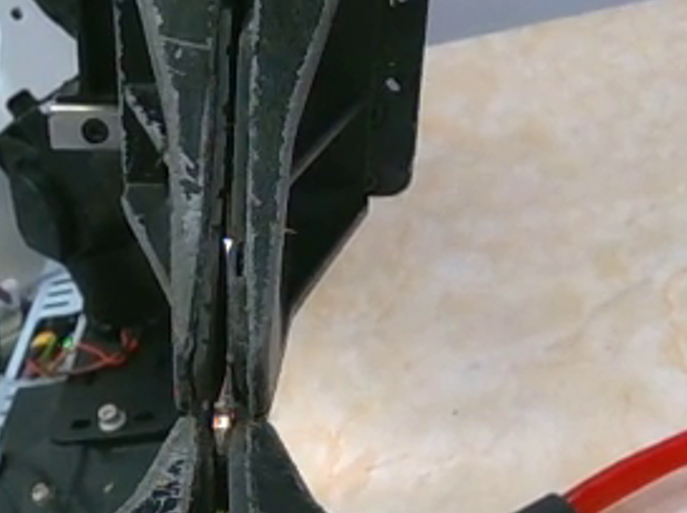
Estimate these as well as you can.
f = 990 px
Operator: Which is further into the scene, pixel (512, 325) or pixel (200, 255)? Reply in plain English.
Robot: I'd go with pixel (512, 325).
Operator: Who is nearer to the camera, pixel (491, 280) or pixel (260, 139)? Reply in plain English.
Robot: Pixel (260, 139), by the look of it.
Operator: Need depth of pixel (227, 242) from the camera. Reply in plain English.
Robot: 14.7 cm.
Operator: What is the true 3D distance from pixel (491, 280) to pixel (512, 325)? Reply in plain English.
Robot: They're about 3.6 cm apart.
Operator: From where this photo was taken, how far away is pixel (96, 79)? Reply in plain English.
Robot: Close to 21.2 cm.
